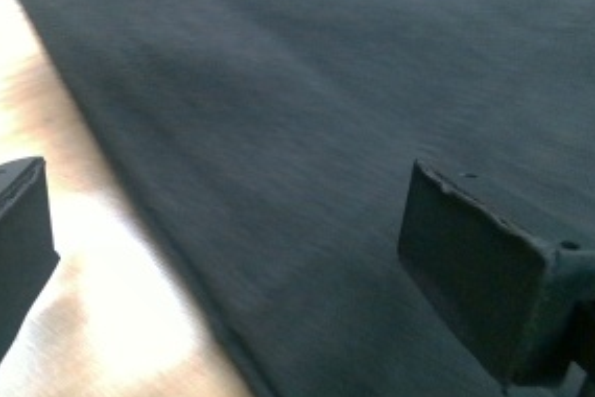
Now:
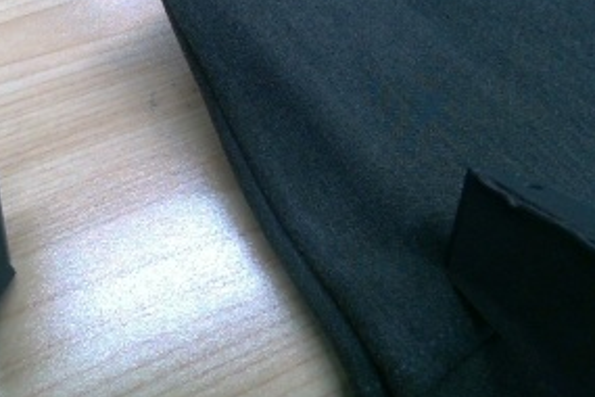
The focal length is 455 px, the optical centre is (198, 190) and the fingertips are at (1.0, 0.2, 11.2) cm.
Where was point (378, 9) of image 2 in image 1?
[227, 23]
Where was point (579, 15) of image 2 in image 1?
[381, 23]
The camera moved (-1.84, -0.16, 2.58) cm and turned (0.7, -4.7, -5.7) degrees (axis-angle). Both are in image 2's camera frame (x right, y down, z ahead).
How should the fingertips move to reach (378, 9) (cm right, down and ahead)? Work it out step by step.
Same point in image 1: (227, 23)
Lens distortion: small
Without the rotation = (227, 23) rotated by (-0.7, 4.7, 5.7) degrees = (281, 33)
Disparity in x = 281 − 378 = -97 px
Pixels from centre = 281 − 198 = 83 px
Depth = (focal length × move right − pixels from centre × move ahead) ÷ disparity = (455 × (-1.84) − 83 × 2.58) ÷ (-97) = (-837.2 − 214.14) ÷ (-97) = -1051.34 ÷ (-97) = 10.8 cm
Right of the camera = (x − centre x) × depth ÷ focal length = (378 − 198) × 10.8 ÷ 455 = 4.3 cm
Down from the camera = (y − centre y) × depth ÷ focal length = (9 − 190) × 10.8 ÷ 455 = -4.3 cm
Offset = (right, down, depth) − fingertips = (4.3, -4.3, 10.8) − (1.0, 0.2, 11.2) = (3.3, -4.5, -0.4) cm
Is that point where the fingertips would close? no
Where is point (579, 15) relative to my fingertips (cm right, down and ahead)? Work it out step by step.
Same point in image 1: (381, 23)
Lens distortion: small
Without the rotation = (381, 23) rotated by (-0.7, 4.7, 5.7) degrees = (441, 44)
Disparity in x = 441 − 579 = -138 px
Pixels from centre = 441 − 198 = 243 px
Depth = (focal length × move right − pixels from centre × move ahead) ÷ disparity = (455 × (-1.84) − 243 × 2.58) ÷ (-138) = (-837.2 − 626.94) ÷ (-138) = -1464.14 ÷ (-138) = 10.6 cm
Right of the camera = (x − centre x) × depth ÷ focal length = (579 − 198) × 10.6 ÷ 455 = 8.9 cm
Down from the camera = (y − centre y) × depth ÷ focal length = (15 − 190) × 10.6 ÷ 455 = -4.1 cm
Offset = (right, down, depth) − fingertips = (8.9, -4.1, 10.6) − (1.0, 0.2, 11.2) = (7.9, -4.3, -0.6) cm
Is that point where the fingertips would close? no
